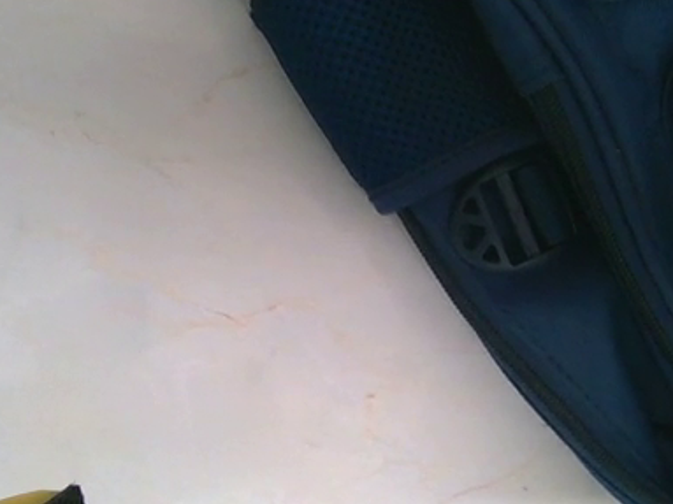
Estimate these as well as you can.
For this image, determine the depth of the surface at [385, 388]. Answer in cm. A rough figure will do.

22

Check whether the surface at [582, 7] lies at a greater depth than the surface at [348, 185].

Nope

What's the camera's distance to the surface at [373, 34]? Answer in cm. A rough figure will do.

19

Check whether the distance from the camera to the surface at [547, 239] is below 34 centimetres.

Yep

Not the pixel distance, the real one: how far is the surface at [373, 34] from the surface at [348, 185]? Answer in cm. A rough figure will do.

5

If I'm looking through this camera, how far away is the surface at [146, 427]? Answer in cm. A rough figure will do.

20

the depth at the surface at [246, 111]? Answer in cm. A rough figure will do.

21

